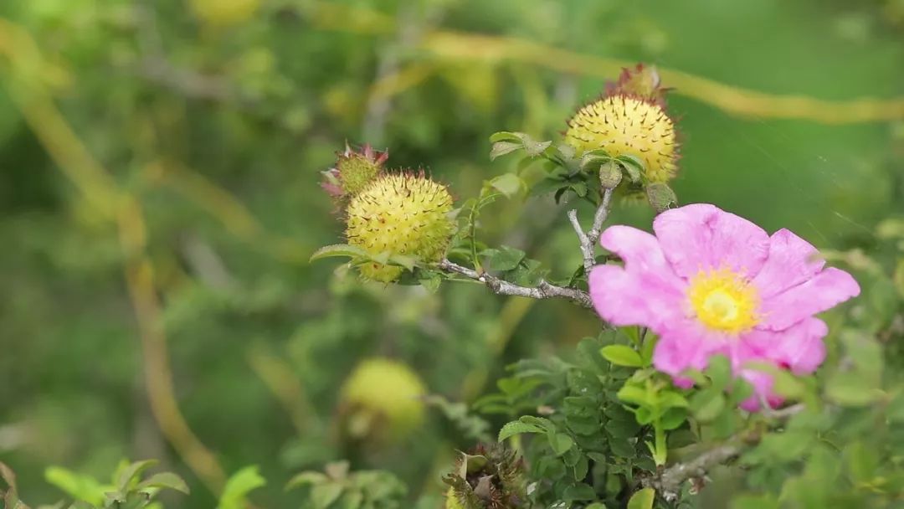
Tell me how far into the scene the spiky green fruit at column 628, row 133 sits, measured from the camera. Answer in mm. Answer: 335 mm
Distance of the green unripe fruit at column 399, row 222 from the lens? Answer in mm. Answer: 325 mm
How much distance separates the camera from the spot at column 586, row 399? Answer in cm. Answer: 32.7 cm
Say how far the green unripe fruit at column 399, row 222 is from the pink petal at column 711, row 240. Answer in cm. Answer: 7.8 cm
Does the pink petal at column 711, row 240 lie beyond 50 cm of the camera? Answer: no
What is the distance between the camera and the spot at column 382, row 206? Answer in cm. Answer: 32.9 cm
